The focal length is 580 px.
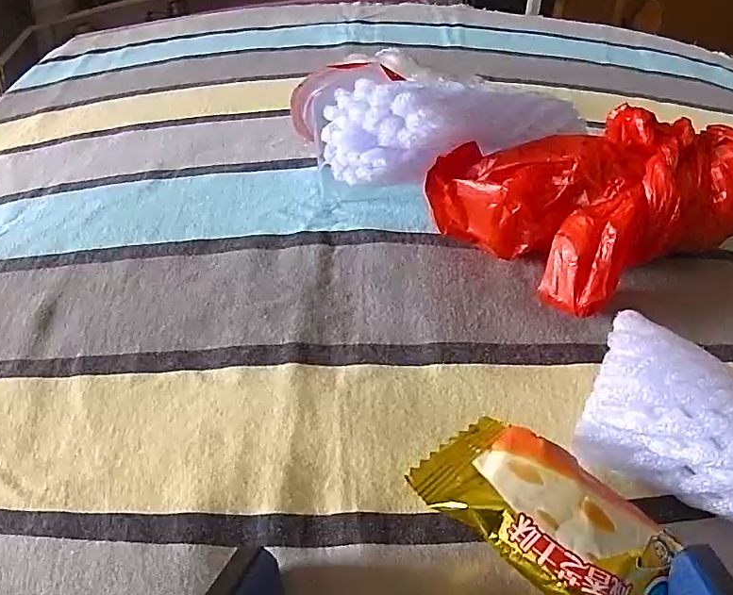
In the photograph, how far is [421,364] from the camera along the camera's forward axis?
15.8 cm

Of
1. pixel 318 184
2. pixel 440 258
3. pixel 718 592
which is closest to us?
pixel 718 592

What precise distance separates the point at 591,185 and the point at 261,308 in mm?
106

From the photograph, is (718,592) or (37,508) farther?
(37,508)

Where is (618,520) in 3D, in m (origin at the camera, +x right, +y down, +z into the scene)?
(0.050, 0.044, 0.102)

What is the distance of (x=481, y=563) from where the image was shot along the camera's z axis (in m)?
0.115

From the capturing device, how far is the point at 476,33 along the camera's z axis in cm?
37.7

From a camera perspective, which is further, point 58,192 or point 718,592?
point 58,192

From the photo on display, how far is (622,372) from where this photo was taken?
110mm

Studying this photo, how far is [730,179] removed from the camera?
16.0cm

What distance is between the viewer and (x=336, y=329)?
17.0 cm

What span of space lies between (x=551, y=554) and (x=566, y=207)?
0.107 metres

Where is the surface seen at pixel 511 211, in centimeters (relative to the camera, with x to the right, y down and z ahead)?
(4.2, -2.6, 16.9)

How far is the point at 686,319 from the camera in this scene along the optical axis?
171mm

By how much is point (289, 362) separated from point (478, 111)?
0.098 metres

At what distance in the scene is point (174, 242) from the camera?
0.203 meters

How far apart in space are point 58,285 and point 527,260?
16.7cm

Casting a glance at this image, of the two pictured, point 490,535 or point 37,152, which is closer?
point 490,535

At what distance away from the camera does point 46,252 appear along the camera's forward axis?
0.205 m

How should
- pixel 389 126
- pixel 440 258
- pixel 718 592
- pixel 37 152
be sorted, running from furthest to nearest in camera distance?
pixel 37 152 → pixel 440 258 → pixel 389 126 → pixel 718 592

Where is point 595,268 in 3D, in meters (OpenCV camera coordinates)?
(0.066, -0.010, 0.159)

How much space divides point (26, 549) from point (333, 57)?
30.2 cm

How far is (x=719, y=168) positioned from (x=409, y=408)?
12.6 cm
